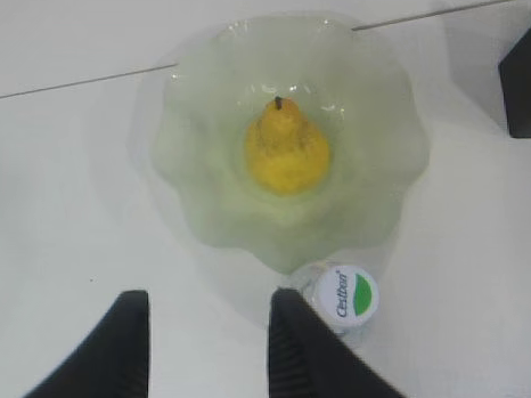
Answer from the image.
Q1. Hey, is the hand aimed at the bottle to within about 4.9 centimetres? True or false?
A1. false

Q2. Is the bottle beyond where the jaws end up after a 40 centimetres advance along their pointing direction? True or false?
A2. false

